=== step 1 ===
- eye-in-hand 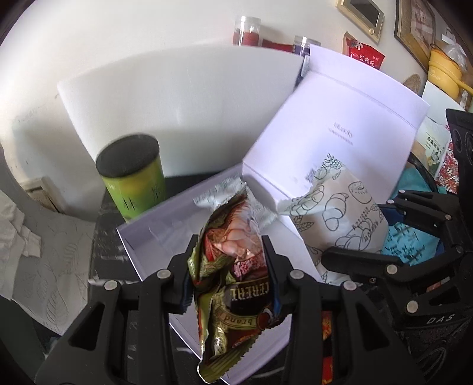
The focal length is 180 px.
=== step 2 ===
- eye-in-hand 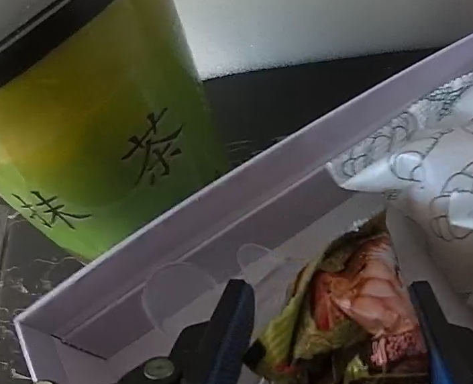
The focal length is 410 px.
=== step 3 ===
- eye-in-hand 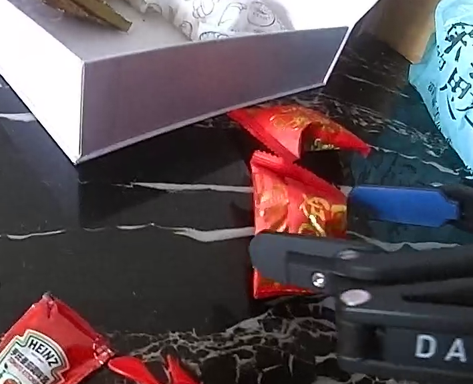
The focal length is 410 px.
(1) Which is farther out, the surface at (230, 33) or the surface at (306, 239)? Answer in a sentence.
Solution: Of the surface at (230, 33) and the surface at (306, 239), the camera is farther from the surface at (230, 33).
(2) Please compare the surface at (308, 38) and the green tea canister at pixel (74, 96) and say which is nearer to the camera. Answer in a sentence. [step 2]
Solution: Comparing the surface at (308, 38) and the green tea canister at pixel (74, 96), the smaller distance from the camera belongs to the green tea canister at pixel (74, 96).
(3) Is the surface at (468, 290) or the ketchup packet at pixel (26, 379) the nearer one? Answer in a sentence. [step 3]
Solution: Of the surface at (468, 290) and the ketchup packet at pixel (26, 379), the shallower in depth is the surface at (468, 290).
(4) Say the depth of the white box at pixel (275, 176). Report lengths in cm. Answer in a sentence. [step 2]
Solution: Measured from the camera, the white box at pixel (275, 176) is 13.2 centimetres away.
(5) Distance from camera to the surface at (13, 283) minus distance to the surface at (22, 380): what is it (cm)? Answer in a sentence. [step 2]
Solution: With the surface at (22, 380) set to zero depth, the surface at (13, 283) sits at 2.9 centimetres.
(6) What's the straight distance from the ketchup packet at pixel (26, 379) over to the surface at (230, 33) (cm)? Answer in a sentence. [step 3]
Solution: The real-world distance between the ketchup packet at pixel (26, 379) and the surface at (230, 33) is approximately 25.0 centimetres.
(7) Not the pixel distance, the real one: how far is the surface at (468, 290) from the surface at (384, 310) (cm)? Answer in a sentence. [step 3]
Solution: The actual distance between the surface at (468, 290) and the surface at (384, 310) is close to 2.5 centimetres.
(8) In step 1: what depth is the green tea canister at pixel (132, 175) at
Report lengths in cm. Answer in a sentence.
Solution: As far as I can tell, the green tea canister at pixel (132, 175) is 17.8 centimetres from the camera.
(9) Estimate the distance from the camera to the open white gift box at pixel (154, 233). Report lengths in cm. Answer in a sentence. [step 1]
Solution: The photo places the open white gift box at pixel (154, 233) at a depth of 22.6 centimetres.
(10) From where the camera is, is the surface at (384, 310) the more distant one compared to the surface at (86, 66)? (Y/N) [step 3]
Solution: N.
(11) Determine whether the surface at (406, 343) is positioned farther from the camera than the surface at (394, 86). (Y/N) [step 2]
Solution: N.
